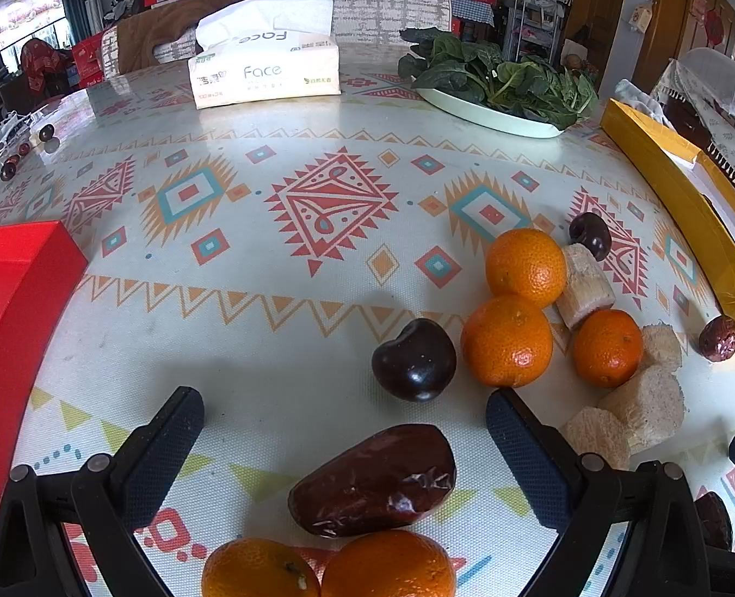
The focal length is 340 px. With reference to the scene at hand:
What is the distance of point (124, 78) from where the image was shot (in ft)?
1.328

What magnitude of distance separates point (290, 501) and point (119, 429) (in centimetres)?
7.9

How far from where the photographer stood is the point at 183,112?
0.851 ft

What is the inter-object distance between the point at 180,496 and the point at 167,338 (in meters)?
0.067

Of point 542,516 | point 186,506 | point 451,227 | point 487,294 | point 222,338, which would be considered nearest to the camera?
point 542,516

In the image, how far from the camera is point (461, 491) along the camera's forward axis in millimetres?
98

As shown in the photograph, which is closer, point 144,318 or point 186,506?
point 186,506

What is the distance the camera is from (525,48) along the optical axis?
2551mm

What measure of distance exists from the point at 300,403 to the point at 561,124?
28.2 cm

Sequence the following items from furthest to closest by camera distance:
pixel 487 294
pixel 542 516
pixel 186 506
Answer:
pixel 487 294 > pixel 186 506 > pixel 542 516

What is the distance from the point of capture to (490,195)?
19.1cm

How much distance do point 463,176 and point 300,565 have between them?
0.707ft

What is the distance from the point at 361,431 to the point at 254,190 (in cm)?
14.7

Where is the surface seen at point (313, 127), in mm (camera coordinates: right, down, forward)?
(-40, -132, 231)

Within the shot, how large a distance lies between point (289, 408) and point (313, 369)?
0.058 feet

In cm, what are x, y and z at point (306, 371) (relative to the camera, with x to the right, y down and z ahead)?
(-2.2, 2.7, 12.1)

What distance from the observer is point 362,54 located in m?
0.380

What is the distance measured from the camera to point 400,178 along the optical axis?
19.4cm

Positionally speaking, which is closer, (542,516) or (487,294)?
(542,516)

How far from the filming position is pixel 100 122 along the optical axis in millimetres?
275

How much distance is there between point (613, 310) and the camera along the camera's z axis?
0.369 feet

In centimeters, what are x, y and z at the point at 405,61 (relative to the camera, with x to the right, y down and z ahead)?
(4.3, -24.3, 28.1)

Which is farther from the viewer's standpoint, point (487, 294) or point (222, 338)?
point (487, 294)
